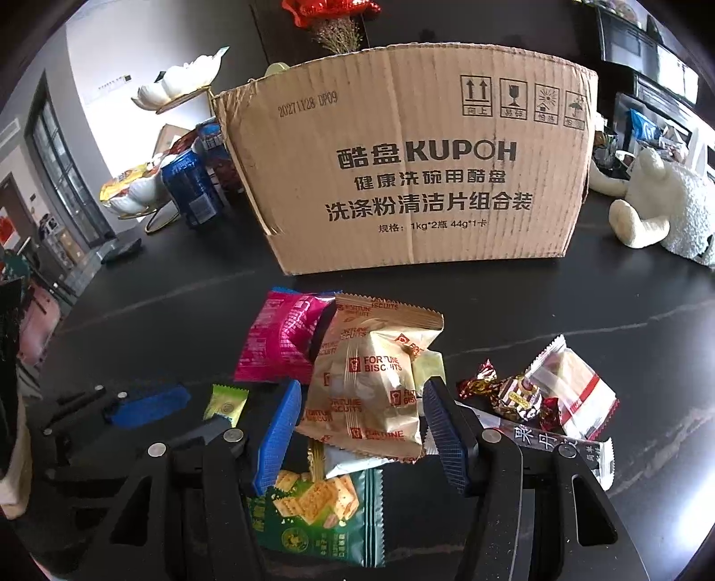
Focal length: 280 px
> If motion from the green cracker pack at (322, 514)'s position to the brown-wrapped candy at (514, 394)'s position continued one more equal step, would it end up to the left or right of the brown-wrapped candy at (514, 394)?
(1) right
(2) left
(1) right
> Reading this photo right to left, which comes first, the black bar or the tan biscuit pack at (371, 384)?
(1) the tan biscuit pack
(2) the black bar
(2) the black bar
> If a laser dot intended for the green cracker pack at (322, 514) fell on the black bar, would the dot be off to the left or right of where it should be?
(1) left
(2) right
(2) right
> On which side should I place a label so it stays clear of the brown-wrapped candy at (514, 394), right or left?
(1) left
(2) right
(1) left
